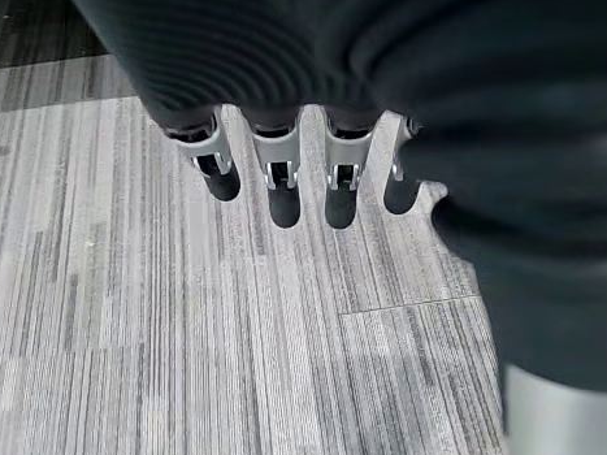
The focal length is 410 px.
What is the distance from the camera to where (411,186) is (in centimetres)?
17.9

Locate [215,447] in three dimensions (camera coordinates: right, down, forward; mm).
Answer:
(-115, 287, 510)

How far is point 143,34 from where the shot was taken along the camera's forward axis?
76 mm

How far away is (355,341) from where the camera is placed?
55.7 cm

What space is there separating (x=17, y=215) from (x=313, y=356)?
1.796ft

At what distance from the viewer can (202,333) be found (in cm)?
58.3

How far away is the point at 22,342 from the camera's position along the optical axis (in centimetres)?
59.6

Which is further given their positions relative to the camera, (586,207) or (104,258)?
(104,258)

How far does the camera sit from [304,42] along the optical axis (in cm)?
7.1

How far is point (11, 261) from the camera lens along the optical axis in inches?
26.08

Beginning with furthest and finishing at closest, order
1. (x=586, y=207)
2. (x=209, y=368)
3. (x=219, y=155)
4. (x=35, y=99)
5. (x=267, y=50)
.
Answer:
(x=35, y=99), (x=209, y=368), (x=219, y=155), (x=267, y=50), (x=586, y=207)

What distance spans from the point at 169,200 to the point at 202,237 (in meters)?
0.092

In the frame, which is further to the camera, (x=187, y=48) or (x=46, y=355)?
(x=46, y=355)

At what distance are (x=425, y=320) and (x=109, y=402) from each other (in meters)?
0.451

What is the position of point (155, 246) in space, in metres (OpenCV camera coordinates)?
(-0.233, 0.031, 0.655)

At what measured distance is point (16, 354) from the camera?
588 millimetres

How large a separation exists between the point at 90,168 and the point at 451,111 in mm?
782

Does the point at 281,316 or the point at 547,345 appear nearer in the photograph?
the point at 547,345

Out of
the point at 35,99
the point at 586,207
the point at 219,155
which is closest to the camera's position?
the point at 586,207

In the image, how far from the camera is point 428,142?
0.228 ft

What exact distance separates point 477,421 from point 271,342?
29.6 centimetres

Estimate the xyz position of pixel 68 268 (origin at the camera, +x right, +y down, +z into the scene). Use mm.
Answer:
(-364, 66, 650)

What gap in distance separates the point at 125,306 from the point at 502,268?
63.4cm
